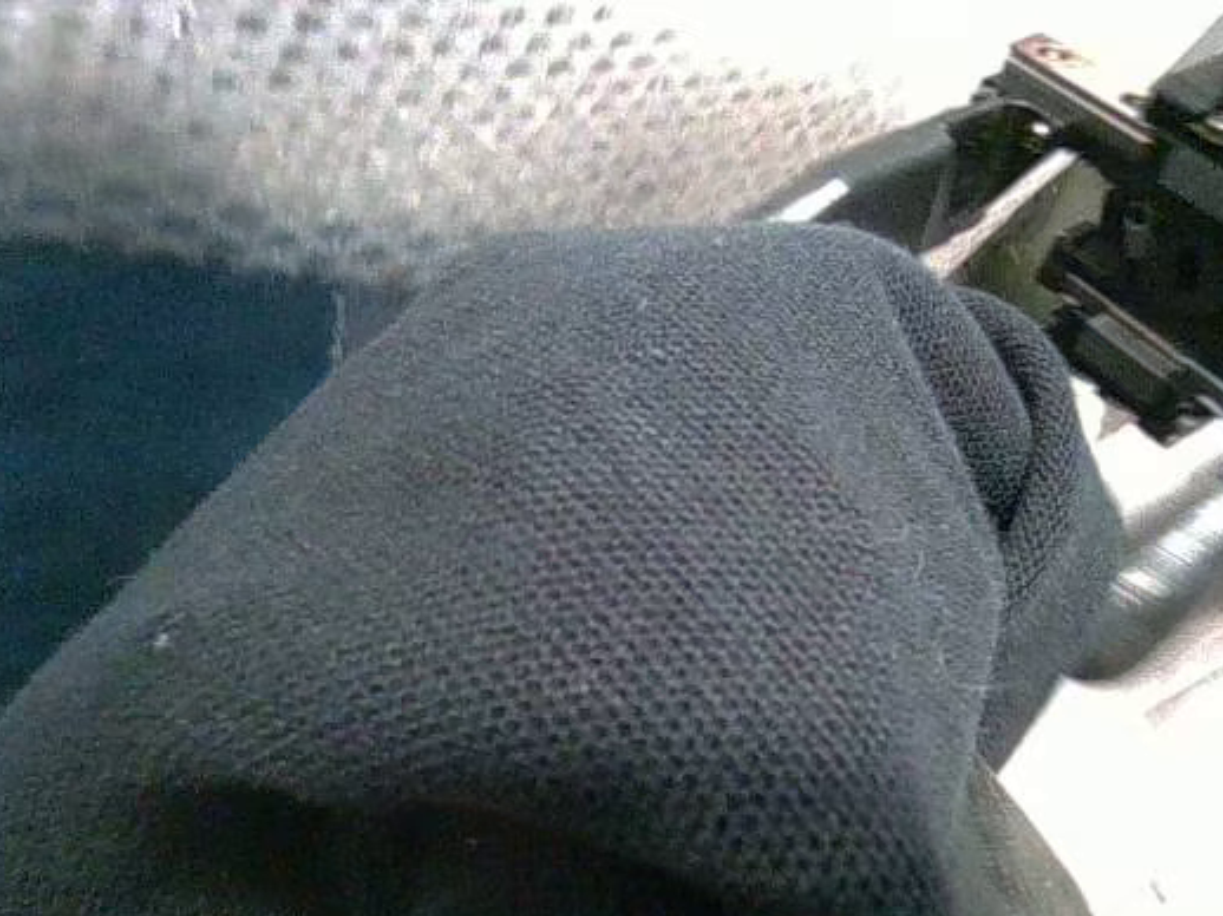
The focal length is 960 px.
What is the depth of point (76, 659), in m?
0.070
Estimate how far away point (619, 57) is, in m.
0.169
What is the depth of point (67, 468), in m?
0.190
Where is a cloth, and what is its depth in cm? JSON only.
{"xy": [617, 662], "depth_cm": 5.5}
